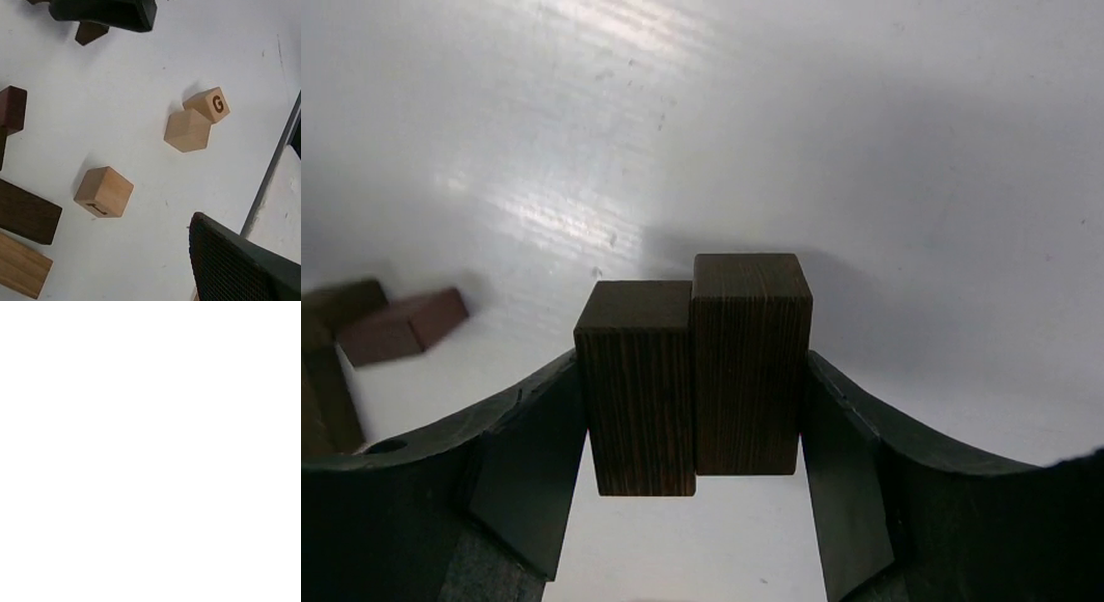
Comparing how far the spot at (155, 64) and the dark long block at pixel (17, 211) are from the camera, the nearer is the dark long block at pixel (17, 211).
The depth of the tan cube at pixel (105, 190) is 30.8cm.
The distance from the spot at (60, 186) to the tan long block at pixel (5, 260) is 7.6cm.
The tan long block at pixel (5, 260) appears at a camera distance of 25.9cm.
